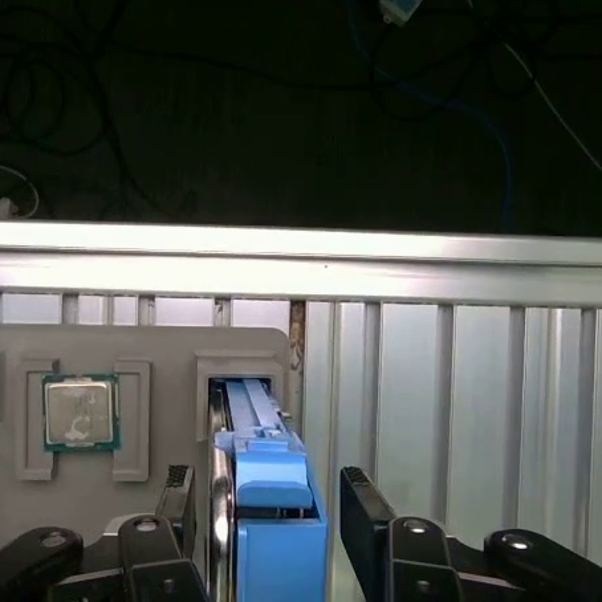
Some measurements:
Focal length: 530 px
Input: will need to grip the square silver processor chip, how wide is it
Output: 33 millimetres.
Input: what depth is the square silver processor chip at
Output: 253 millimetres.
